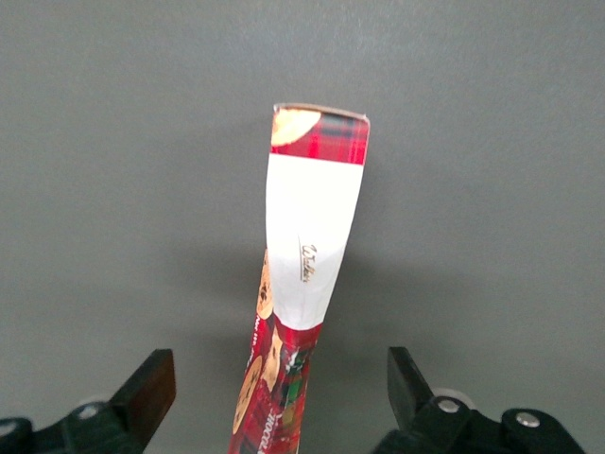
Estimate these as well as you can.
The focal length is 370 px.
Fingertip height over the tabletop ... 8.8 cm.
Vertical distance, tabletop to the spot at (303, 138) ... 8.5 cm.
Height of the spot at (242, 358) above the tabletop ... 0.0 cm.
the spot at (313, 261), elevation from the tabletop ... 8.4 cm.
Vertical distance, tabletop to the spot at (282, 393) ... 8.2 cm.
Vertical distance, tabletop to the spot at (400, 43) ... 0.0 cm.
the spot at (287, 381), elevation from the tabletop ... 8.2 cm.
